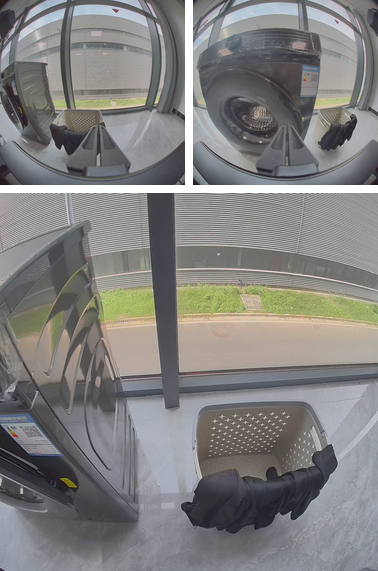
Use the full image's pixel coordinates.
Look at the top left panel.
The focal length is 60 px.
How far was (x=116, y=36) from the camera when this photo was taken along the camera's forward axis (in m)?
0.675

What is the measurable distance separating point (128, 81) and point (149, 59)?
59.5cm

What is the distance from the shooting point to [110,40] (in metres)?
0.701

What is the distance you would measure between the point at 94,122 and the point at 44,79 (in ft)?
2.263

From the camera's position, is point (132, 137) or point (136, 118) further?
point (136, 118)

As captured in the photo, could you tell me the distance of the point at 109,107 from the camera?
105.6 centimetres

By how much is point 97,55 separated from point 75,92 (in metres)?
0.640

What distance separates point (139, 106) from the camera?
1.049 metres

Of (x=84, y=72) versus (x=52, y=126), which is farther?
(x=84, y=72)

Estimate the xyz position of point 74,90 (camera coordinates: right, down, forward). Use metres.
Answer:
(-0.283, -0.029, 0.963)

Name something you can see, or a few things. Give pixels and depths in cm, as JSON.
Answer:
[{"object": "basket", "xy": [79, 119], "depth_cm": 61.2}, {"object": "garment", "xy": [65, 138], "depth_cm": 33.7}]

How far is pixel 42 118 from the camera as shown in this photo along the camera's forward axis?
502 mm

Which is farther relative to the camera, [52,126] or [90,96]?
[90,96]

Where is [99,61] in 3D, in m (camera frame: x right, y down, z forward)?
(0.089, -0.434, 0.817)

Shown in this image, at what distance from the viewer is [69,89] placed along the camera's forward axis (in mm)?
834

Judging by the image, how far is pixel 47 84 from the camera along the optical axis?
619mm

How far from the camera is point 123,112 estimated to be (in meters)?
0.989

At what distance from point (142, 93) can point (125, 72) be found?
54.9 cm
